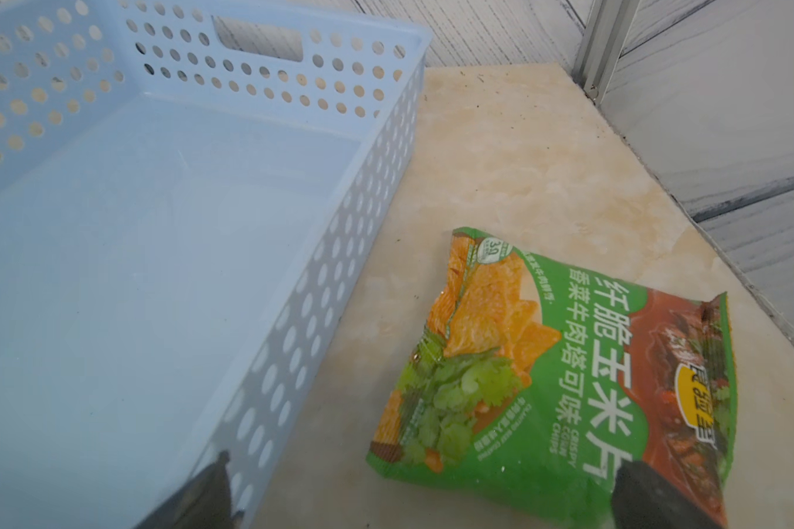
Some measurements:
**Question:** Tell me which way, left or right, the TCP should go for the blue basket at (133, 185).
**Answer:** left

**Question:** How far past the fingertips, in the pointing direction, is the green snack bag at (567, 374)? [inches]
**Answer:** 2.0 inches

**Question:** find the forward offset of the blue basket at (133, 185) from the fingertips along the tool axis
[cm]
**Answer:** 17.0 centimeters

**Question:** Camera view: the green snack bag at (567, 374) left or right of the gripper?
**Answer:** right

